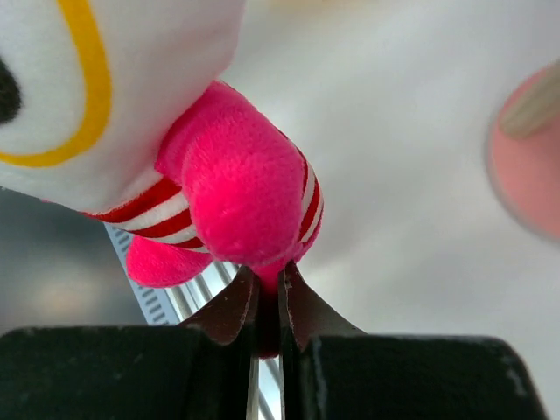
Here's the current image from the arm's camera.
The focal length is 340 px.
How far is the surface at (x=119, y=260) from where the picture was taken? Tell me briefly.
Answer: Approximately 16.9 inches.
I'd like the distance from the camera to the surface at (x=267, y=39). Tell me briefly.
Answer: Approximately 16.3 inches.
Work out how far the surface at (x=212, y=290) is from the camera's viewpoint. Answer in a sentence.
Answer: I'd say 15.5 inches.
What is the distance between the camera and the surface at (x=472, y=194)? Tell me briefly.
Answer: Estimated at 13.2 inches.
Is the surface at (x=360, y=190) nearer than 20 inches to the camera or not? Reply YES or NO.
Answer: YES
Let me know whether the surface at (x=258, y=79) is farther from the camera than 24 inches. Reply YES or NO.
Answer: NO
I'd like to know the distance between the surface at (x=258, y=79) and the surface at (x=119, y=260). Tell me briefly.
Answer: approx 11.1 inches
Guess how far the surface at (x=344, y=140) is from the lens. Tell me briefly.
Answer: About 14.8 inches from the camera.
